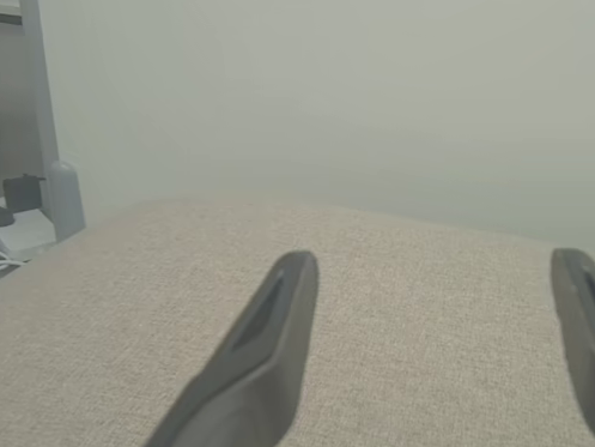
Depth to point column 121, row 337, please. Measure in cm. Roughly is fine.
The depth is 35 cm.
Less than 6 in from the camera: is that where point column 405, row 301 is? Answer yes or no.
No.
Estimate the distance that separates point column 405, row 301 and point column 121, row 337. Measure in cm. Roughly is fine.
Approximately 16 cm.
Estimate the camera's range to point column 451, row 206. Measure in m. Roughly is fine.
It's 0.77 m away.
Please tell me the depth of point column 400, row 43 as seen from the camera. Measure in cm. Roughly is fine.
Its depth is about 71 cm.
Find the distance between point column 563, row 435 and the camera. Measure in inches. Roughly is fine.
Maybe 10 in.
